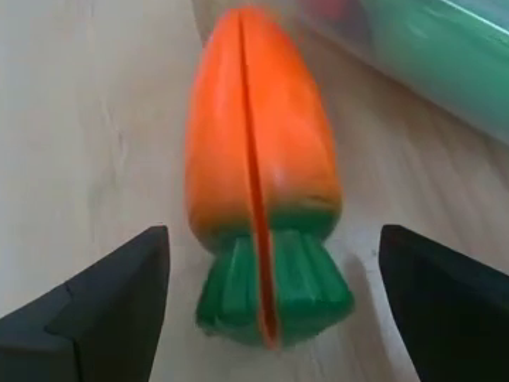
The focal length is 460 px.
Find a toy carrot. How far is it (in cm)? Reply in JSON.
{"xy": [263, 187], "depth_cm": 9.8}
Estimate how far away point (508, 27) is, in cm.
8.6
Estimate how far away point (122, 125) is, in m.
0.15
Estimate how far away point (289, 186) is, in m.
0.10
